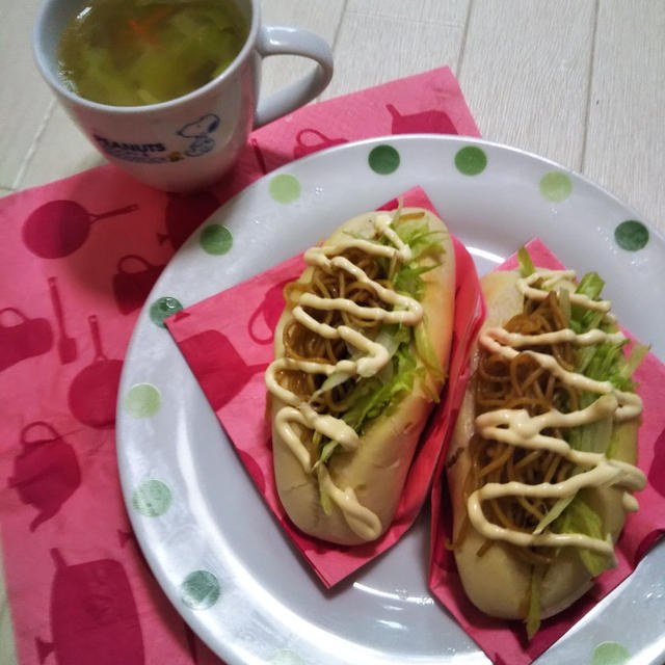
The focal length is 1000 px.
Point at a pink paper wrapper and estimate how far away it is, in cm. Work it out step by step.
Position in the image: (243, 390)
Endpoints: (200, 302), (430, 483)
Size in the image = sqrt((430 - 200)^2 + (483 - 302)^2) = 293 px
Real size: about 12.8 cm
Distance = focal length * real size / size in the image = 1000 * 12.8 / 293 = 43.7 cm
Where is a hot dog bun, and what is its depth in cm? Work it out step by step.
Position in the image: (500, 560)
Endpoints: (497, 273), (525, 616)
Size in the image = sqrt((525 - 497)^2 + (616 - 273)^2) = 344 px
Real size: about 13.7 cm
Distance = focal length * real size / size in the image = 1000 * 13.7 / 344 = 39.8 cm
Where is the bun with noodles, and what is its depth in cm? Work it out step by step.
Position in the image: (543, 446)
Endpoints: (528, 633), (559, 271)
Size in the image = sqrt((559 - 528)^2 + (633 - 271)^2) = 363 px
Real size: about 14.6 cm
Distance = focal length * real size / size in the image = 1000 * 14.6 / 363 = 40.2 cm
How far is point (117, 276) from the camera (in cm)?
48.6
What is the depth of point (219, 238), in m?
0.457
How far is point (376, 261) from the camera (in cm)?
43.3
